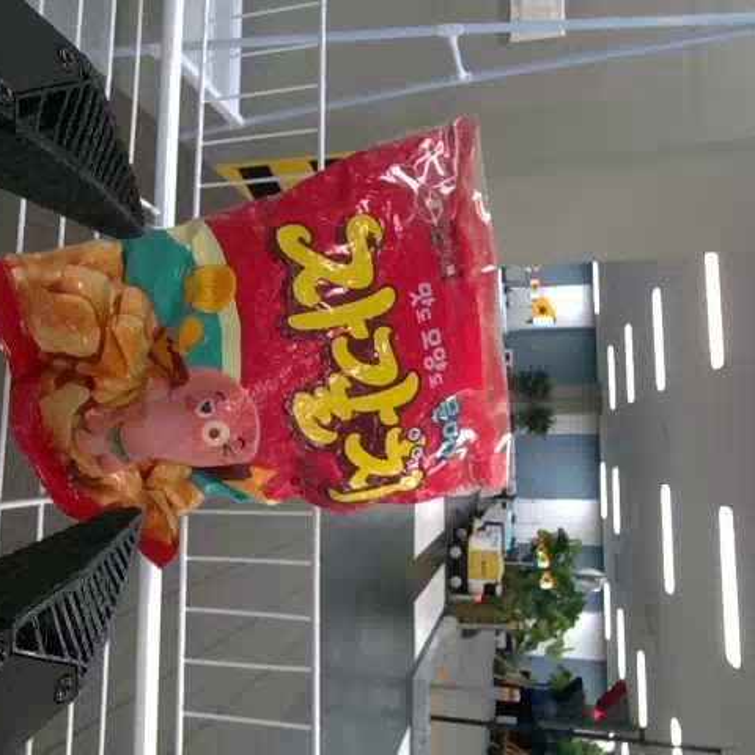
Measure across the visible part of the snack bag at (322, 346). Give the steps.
Real size ≈ 21.6 cm
Endpoints: (13, 429), (495, 300)
Apparent size = sqrt((495 - 13)^2 + (429 - 300)^2) = 499 px
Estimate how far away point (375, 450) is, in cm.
25.5
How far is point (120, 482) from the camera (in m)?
0.267
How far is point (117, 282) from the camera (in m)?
0.256
